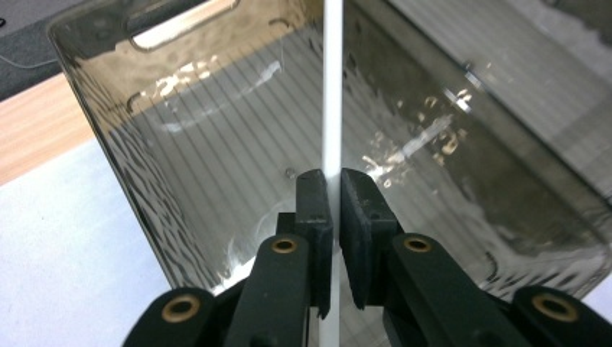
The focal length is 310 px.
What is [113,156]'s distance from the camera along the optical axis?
5.81 inches

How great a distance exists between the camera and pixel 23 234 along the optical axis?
210 mm

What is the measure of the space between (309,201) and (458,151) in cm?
12.4

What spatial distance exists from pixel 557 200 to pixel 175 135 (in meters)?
0.23

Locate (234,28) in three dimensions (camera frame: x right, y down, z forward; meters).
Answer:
(-0.057, -0.117, 0.251)

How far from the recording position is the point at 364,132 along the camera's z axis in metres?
0.23

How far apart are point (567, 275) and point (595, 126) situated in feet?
0.51

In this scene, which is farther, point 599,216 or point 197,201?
point 197,201

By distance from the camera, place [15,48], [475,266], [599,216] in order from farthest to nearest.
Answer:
[15,48]
[475,266]
[599,216]

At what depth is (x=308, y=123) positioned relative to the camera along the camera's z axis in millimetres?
232

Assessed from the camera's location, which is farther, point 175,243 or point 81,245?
point 81,245

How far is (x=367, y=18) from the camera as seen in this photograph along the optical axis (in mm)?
181

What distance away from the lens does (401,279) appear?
0.06 meters

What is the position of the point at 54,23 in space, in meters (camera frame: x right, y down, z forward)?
(-0.145, -0.087, 0.179)

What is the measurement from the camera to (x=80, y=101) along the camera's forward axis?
0.16 meters

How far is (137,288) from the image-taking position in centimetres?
19.5

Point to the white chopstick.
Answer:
(331, 86)

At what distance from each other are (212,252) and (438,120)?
158mm
